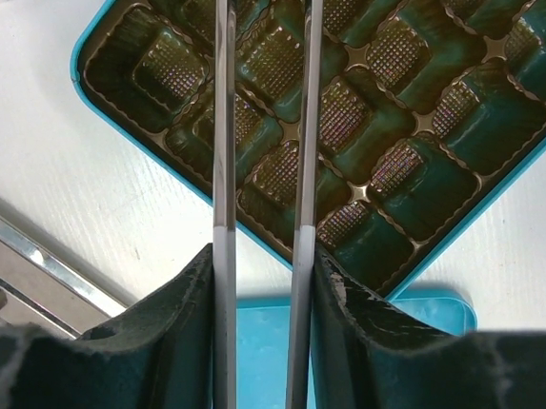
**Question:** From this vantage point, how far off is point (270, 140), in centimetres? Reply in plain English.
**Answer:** Along the camera's viewing axis, point (270, 140) is 22.8 cm out.

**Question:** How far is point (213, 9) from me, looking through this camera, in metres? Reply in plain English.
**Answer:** Point (213, 9) has a depth from the camera of 0.211 m.

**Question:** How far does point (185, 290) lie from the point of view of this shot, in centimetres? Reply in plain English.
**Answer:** The z-distance from the camera to point (185, 290) is 9.8 cm.

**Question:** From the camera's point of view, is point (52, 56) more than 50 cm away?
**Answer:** No

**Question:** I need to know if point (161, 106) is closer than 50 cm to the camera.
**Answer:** Yes

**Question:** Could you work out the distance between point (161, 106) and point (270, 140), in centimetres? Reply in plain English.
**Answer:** The 3D distance between point (161, 106) and point (270, 140) comes to 6.2 cm.

